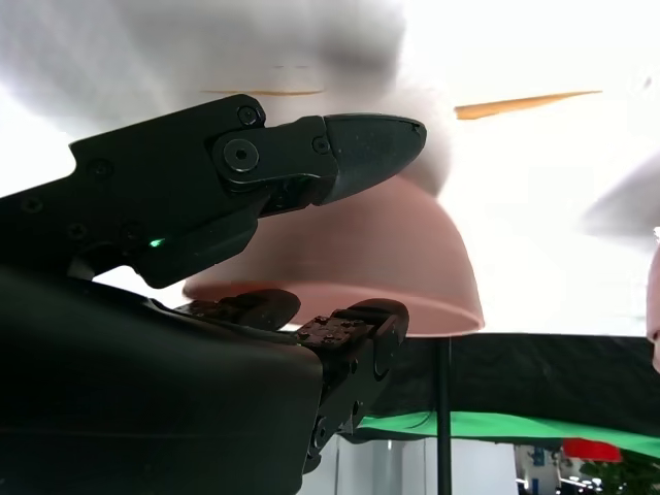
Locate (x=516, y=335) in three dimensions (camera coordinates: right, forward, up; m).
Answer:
(0.366, 0.810, -0.171)

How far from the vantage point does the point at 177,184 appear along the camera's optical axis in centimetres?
8.1

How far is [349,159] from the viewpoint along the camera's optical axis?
10.2 cm

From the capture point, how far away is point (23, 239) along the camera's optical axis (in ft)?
0.220

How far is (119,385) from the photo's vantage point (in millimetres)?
62

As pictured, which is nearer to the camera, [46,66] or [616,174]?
[46,66]

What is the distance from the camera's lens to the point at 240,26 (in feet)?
0.367

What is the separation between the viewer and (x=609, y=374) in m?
0.755

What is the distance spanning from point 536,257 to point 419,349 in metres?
0.612

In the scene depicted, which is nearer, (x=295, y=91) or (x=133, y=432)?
(x=133, y=432)

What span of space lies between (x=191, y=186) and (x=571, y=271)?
294 millimetres

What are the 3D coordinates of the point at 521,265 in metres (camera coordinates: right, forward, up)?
(0.132, 0.283, -0.011)

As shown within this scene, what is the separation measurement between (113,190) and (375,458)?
6.544ft

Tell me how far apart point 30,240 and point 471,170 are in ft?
0.522

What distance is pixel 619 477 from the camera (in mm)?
2867

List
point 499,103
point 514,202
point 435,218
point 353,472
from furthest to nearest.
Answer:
point 353,472 → point 514,202 → point 435,218 → point 499,103

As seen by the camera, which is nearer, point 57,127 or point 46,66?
point 46,66

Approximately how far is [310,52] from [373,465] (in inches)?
77.69

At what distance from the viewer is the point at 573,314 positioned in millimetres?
404

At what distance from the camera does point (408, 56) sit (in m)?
0.120

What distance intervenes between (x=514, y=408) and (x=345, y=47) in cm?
81.0

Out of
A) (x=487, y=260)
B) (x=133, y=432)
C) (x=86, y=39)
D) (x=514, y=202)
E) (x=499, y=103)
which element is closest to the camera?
(x=133, y=432)

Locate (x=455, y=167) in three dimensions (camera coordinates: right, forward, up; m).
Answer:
(0.053, 0.175, 0.036)
